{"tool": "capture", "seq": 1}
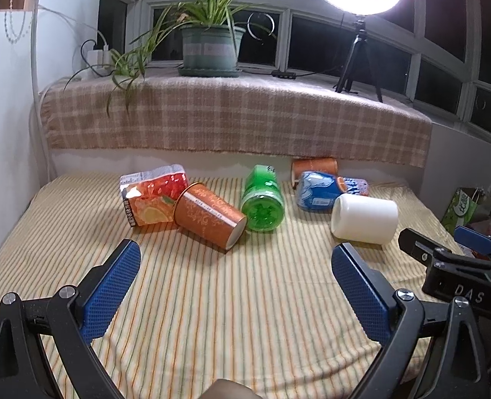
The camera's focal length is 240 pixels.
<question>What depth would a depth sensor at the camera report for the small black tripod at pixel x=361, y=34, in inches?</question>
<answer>The depth is 15.8 inches.</answer>
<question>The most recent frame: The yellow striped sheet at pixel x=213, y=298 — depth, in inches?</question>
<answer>9.9 inches or so.</answer>
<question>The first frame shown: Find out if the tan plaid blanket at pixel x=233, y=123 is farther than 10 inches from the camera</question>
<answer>Yes</answer>
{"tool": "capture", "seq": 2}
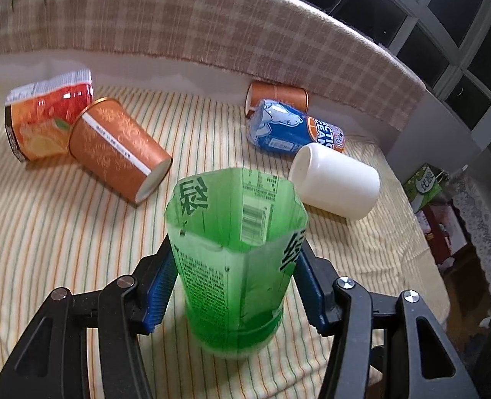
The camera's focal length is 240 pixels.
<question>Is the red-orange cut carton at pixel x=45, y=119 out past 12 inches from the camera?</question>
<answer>No</answer>
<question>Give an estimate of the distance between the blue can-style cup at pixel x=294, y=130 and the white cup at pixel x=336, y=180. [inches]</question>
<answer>3.3 inches</answer>
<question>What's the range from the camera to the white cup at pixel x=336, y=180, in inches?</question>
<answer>Roughly 9.4 inches.</answer>
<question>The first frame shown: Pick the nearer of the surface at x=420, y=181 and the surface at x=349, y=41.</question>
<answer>Should be the surface at x=420, y=181.</answer>
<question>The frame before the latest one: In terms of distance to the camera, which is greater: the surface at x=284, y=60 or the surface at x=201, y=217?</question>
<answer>I'd go with the surface at x=284, y=60.</answer>
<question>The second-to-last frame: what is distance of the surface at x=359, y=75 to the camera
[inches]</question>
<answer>It's 43.7 inches away.</answer>
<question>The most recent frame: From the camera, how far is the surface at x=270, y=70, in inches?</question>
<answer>Depth: 12.3 inches.</answer>
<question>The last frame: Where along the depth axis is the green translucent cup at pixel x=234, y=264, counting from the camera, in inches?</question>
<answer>Close to 3.0 inches.</answer>
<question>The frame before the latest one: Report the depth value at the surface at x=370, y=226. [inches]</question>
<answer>12.3 inches.</answer>
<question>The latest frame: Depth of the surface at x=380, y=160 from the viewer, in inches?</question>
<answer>Somewhere near 17.3 inches.</answer>
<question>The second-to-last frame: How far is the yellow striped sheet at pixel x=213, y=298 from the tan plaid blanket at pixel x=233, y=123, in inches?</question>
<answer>About 11.8 inches apart.</answer>
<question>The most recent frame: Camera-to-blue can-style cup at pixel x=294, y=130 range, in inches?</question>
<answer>It's 11.0 inches away.</answer>
